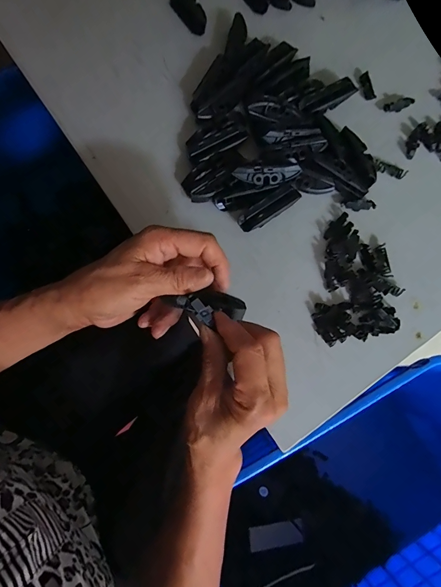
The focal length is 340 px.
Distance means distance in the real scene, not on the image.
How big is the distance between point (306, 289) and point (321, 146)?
0.511 ft

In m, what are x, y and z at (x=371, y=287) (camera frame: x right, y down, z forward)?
(0.152, -0.007, 0.340)

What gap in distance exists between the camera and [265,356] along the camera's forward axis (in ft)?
0.80

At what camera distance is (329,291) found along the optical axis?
0.34 meters

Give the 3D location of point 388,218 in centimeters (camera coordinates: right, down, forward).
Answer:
(17.7, -8.0, 35.8)

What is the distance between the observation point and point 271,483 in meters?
0.78

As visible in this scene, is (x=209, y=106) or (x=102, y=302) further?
(x=209, y=106)

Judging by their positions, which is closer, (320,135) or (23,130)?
(320,135)

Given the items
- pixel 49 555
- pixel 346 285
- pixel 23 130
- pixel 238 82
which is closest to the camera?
pixel 49 555

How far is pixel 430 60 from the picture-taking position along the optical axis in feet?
1.35

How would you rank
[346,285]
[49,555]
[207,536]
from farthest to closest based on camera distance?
[346,285]
[207,536]
[49,555]

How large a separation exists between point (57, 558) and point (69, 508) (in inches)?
5.08

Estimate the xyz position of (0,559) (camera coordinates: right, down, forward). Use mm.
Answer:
(-139, 168, 214)

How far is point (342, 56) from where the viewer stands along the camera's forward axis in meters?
0.41

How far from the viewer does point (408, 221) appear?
0.36m

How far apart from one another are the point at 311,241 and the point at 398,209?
0.326 feet

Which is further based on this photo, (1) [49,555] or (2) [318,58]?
(2) [318,58]

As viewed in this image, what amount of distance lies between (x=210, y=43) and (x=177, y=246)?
1.018ft

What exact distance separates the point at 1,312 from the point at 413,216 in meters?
0.40

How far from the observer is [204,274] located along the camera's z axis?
25.8cm

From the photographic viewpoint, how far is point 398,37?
0.42 m

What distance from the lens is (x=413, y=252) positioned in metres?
0.35

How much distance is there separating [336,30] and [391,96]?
116 millimetres
